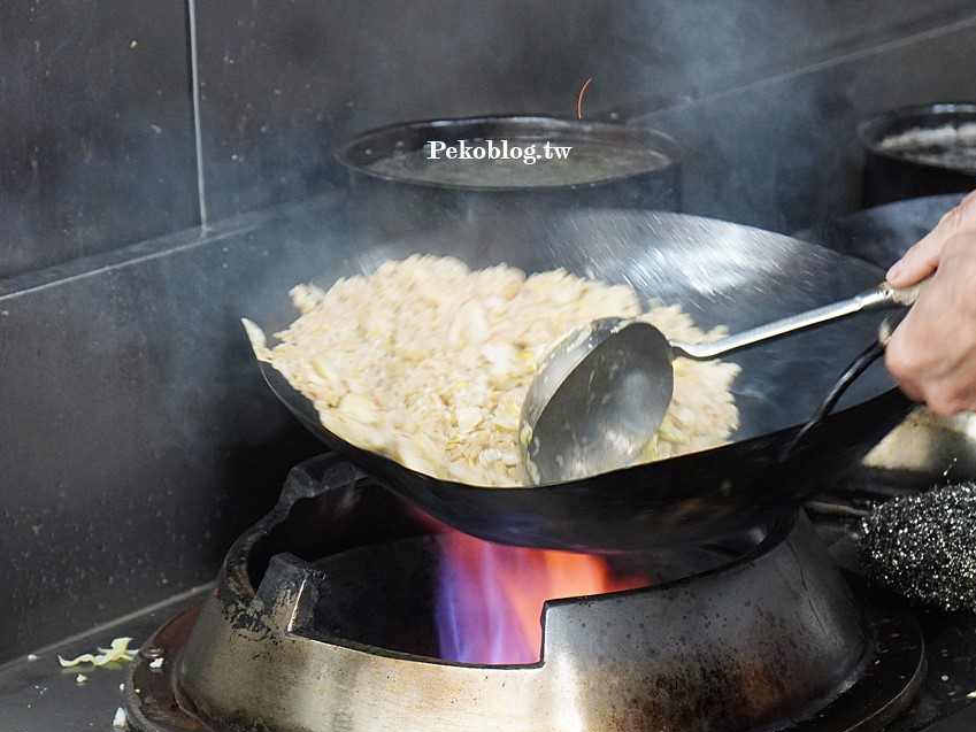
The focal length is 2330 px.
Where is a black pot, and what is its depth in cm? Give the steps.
Location: (505, 180)
Edges: (350, 174), (677, 163)
Size in the image = sqrt((677 - 350)^2 + (174 - 163)^2) = 327 px
True size ≈ 21.5 cm
Depth = focal length * true size / size in the image = 2330 * 21.5 / 327 = 153.2 cm
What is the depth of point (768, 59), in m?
1.922
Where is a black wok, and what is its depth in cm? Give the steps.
Location: (712, 295)
Edges: (287, 403), (881, 367)
Size in the image = sqrt((881 - 287)^2 + (403 - 367)^2) = 595 px
True size ≈ 35.9 cm
Depth = focal length * true size / size in the image = 2330 * 35.9 / 595 = 140.6 cm
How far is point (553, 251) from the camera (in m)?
1.488
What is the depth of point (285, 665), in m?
1.254
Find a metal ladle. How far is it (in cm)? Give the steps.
Location: (632, 387)
Edges: (520, 437), (922, 282)
Size in the image = sqrt((922 - 520)^2 + (437 - 282)^2) = 431 px
True size ≈ 24.0 cm
Depth = focal length * true size / size in the image = 2330 * 24.0 / 431 = 129.7 cm
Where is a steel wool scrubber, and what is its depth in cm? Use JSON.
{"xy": [967, 546], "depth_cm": 144.2}
